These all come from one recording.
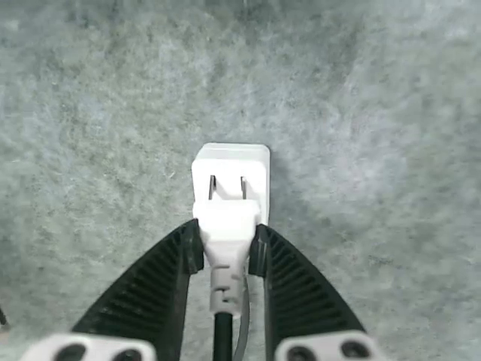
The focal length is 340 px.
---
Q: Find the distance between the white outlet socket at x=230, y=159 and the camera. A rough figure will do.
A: about 127 mm
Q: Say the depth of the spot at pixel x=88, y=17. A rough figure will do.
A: about 129 mm
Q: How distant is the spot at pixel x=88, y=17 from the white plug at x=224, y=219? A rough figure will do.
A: about 92 mm
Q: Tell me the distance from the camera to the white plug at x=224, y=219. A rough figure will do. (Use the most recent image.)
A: about 123 mm
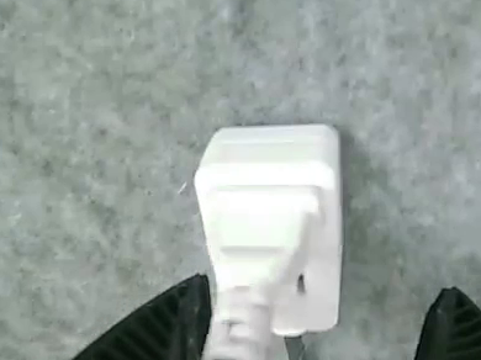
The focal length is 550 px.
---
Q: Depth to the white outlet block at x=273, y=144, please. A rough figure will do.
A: about 121 mm
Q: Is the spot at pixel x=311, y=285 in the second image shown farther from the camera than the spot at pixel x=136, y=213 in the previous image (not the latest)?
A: no
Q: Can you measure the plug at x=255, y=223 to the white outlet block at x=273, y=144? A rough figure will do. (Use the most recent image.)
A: about 18 mm
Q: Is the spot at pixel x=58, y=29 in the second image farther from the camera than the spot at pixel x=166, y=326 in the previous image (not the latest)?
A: yes
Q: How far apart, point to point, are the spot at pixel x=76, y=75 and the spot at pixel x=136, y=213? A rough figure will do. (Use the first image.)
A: about 69 mm
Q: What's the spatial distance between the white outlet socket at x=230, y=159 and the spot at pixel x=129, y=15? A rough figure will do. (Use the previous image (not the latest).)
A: about 66 mm
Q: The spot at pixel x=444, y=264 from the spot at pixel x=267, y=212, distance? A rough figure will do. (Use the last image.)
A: about 53 mm
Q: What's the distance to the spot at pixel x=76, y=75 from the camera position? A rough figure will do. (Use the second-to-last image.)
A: about 140 mm
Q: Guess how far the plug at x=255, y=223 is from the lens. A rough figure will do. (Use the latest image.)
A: about 115 mm
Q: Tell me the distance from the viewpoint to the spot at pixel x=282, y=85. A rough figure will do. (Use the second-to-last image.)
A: about 134 mm
